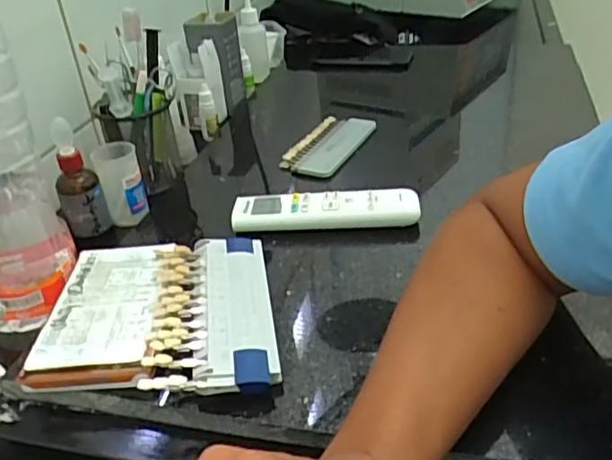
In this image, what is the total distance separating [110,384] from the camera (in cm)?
42.4

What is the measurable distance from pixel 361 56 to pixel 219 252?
734 mm

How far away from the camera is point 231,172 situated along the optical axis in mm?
933

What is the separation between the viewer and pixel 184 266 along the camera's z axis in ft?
1.644

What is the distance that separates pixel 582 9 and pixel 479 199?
0.736 meters

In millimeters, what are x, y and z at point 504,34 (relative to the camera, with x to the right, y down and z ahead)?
(486, -478, 1459)

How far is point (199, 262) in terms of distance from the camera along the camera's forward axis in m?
0.511

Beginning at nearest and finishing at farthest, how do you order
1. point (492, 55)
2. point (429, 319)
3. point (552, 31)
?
point (429, 319) < point (552, 31) < point (492, 55)

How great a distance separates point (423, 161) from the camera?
1.524m

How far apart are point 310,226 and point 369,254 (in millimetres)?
66

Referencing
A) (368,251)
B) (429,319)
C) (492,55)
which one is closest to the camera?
(429,319)

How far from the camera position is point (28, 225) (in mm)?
503

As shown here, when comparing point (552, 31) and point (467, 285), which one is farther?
point (552, 31)

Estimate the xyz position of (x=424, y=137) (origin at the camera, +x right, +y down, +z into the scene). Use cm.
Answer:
(29.2, -22.7, 147.3)

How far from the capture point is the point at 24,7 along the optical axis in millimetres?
1004

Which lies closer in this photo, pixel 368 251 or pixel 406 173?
pixel 368 251

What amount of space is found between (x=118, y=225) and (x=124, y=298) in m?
0.188

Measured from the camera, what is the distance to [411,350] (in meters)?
0.351

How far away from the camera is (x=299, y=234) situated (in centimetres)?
57.3

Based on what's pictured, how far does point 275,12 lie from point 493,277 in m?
0.964

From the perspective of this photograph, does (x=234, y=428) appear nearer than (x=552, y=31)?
Yes

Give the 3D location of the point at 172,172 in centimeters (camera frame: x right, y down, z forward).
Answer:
(-16.2, -7.0, 72.4)

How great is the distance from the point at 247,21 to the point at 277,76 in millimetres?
113
